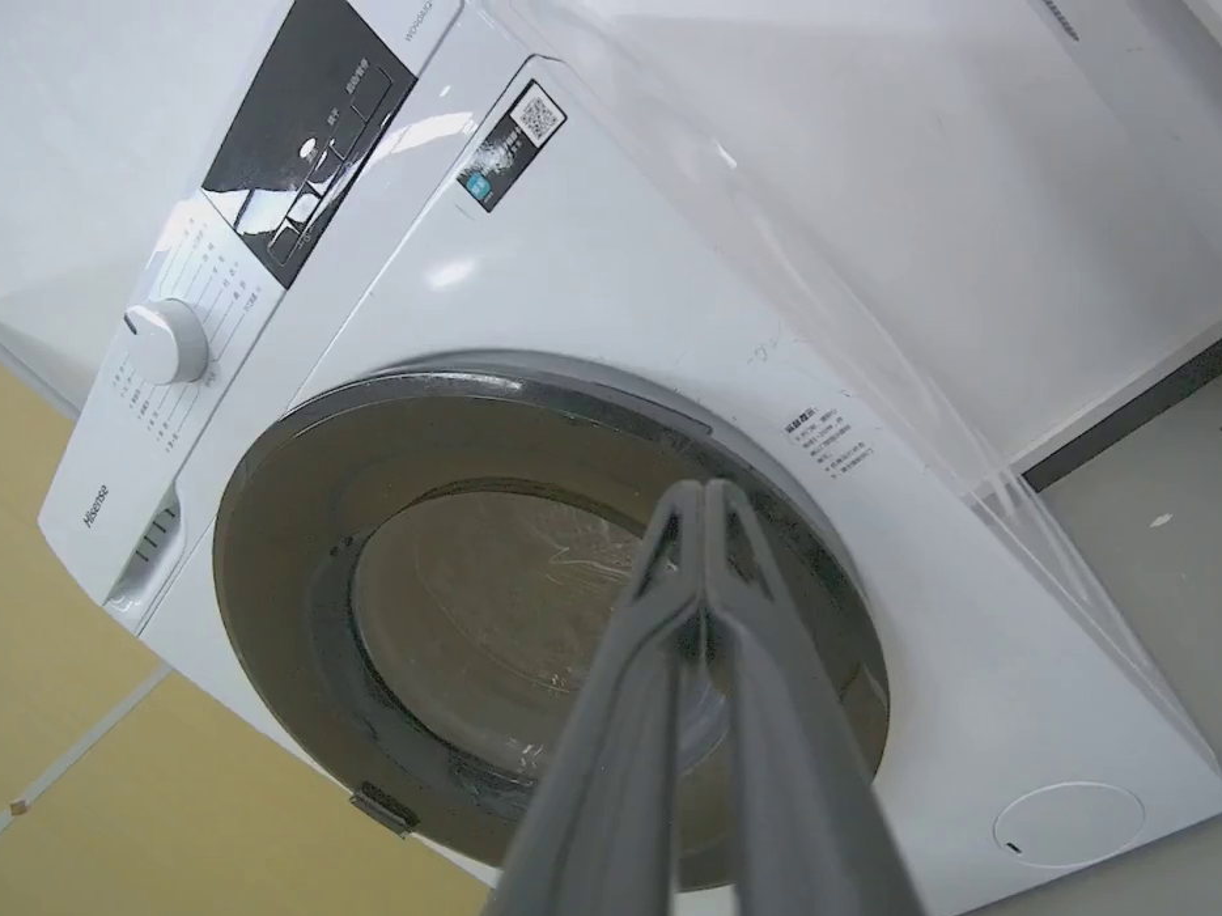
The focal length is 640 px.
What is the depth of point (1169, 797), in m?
0.481
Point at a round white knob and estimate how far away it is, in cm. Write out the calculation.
Position in the image: (166, 343)
Opposite edges: (161, 302), (172, 383)
Size in the image = sqrt((172 - 161)**2 + (383 - 302)**2) = 82 px
Real size ~ 5.6 cm
Distance = focal length * real size / size in the image = 640 * 5.6 / 82 = 43.7 cm
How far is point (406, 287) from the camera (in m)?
0.385
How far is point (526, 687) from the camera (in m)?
0.572
